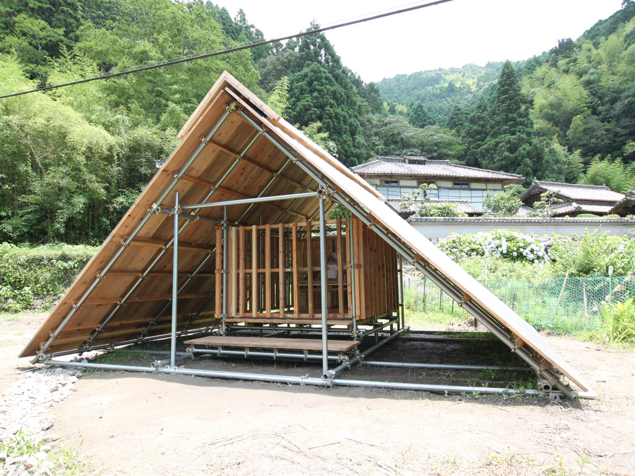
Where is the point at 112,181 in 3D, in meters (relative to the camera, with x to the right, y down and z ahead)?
(-9.65, -2.65, 18.45)

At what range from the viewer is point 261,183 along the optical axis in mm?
7362

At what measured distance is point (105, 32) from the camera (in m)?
26.0

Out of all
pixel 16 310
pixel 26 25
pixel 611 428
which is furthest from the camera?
pixel 26 25

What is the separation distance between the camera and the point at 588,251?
33.0 ft

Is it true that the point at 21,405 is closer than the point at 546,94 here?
Yes

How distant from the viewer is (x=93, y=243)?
17804 mm

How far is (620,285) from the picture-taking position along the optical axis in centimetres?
771

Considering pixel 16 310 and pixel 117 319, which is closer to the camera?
pixel 117 319

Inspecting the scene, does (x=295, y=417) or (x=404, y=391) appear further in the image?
(x=404, y=391)

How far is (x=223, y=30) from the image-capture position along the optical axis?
1583 inches

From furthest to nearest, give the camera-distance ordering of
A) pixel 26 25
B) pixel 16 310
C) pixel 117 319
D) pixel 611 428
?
1. pixel 26 25
2. pixel 16 310
3. pixel 117 319
4. pixel 611 428

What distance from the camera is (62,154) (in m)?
16.9

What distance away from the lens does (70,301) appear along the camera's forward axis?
224 inches

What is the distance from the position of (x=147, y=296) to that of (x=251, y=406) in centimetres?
364

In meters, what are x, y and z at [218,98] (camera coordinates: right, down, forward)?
(-1.32, -1.86, 5.23)

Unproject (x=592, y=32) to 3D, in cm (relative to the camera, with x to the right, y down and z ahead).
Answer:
(4022, -3003, 5737)

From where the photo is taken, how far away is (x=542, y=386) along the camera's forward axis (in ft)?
13.3

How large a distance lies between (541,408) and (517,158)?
143 feet

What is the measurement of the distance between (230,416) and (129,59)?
27.9 metres

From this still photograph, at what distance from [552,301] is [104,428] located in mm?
8976

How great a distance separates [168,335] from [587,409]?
7.18 metres

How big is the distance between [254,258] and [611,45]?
212 feet
